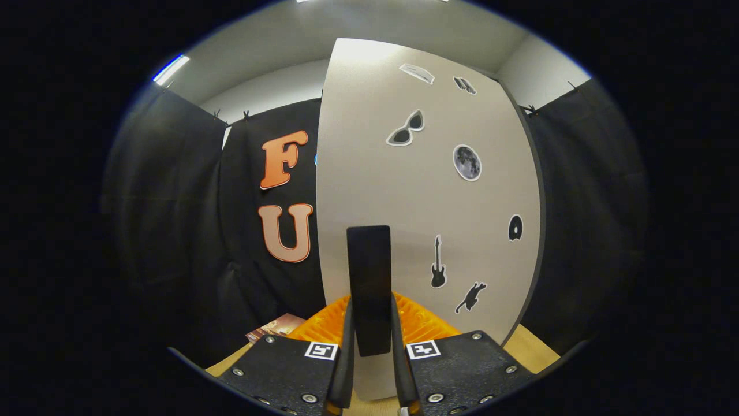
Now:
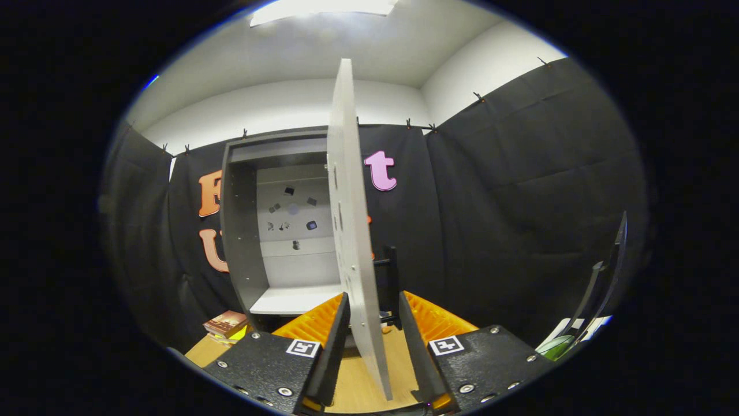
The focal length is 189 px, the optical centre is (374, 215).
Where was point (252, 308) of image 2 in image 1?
hidden
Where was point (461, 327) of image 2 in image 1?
on the gripper
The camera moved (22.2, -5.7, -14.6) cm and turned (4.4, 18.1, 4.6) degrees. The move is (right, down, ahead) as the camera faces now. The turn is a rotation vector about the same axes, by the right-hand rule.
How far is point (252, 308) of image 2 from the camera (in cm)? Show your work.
Same point in image 1: hidden, so can't triangulate
Depth ≈ 43.9 cm
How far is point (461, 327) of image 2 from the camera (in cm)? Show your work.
Same point in image 1: it moves with the camera, so can't triangulate
Depth ≈ 7.6 cm
